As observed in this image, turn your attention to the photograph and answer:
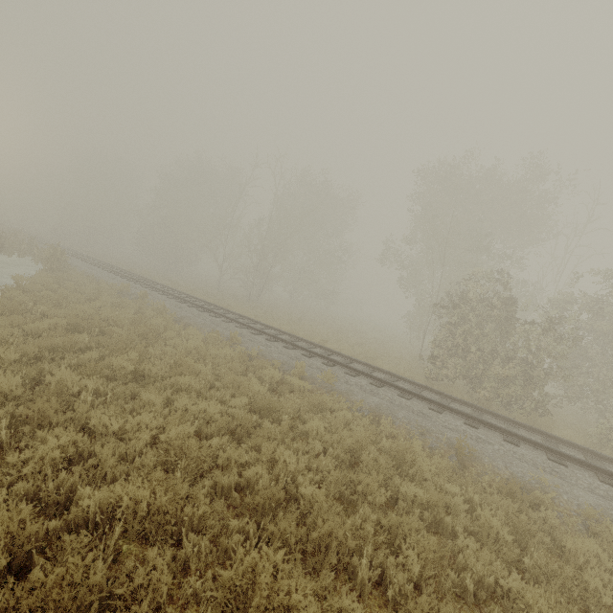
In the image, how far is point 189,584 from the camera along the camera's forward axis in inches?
131

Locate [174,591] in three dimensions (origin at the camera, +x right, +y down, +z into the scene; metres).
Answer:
(-1.37, 2.97, 3.19)

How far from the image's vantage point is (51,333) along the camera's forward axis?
850cm

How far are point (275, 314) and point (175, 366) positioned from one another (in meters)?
16.1

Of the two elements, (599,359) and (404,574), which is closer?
(404,574)

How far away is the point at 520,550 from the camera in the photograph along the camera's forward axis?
17.2ft

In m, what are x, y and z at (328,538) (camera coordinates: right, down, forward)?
(0.27, 2.96, 3.90)

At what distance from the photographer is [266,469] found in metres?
5.22

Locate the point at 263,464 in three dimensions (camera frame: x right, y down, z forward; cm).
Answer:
(-72, 266, 518)

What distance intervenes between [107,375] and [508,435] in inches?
420

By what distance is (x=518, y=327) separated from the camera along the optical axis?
13.4m

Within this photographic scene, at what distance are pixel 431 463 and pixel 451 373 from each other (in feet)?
24.8

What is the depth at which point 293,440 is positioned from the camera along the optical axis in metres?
6.92

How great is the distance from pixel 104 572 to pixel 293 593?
1.77 meters

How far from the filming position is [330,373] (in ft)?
32.5

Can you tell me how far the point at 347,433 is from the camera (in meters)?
6.38

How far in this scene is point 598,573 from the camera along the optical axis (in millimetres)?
4594

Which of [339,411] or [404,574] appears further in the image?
[339,411]

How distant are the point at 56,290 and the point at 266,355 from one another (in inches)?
431

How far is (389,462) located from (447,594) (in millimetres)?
2690

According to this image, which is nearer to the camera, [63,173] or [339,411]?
[339,411]

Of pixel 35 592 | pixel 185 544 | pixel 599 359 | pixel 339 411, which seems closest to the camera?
pixel 35 592

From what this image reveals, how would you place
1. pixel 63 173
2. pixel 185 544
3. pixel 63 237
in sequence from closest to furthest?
pixel 185 544
pixel 63 237
pixel 63 173
